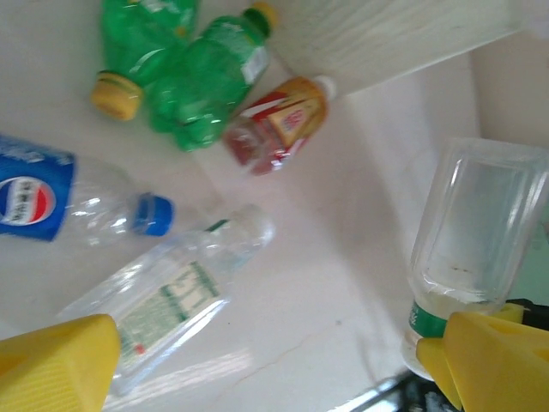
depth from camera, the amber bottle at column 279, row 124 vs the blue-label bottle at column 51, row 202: farther
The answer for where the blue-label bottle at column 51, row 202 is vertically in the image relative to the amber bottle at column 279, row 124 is down.
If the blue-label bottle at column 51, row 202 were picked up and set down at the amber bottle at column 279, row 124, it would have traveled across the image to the right.
